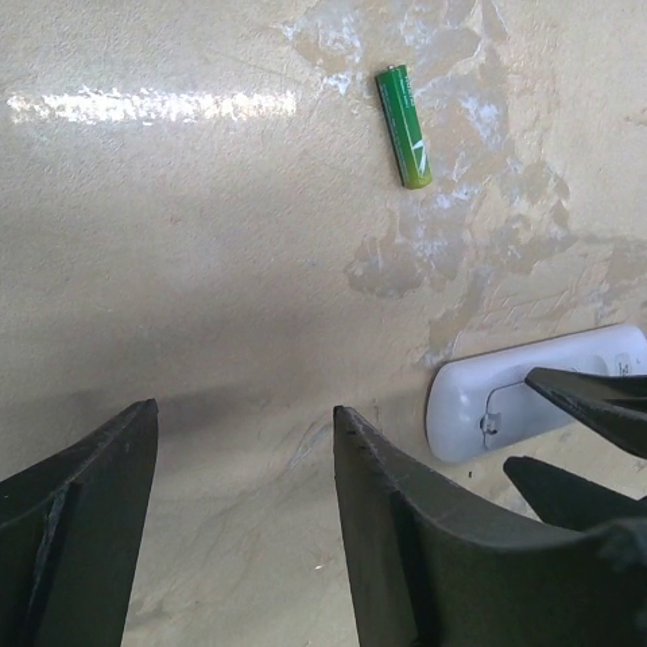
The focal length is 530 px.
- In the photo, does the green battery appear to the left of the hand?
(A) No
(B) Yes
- A
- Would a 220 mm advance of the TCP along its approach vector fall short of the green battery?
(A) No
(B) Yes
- A
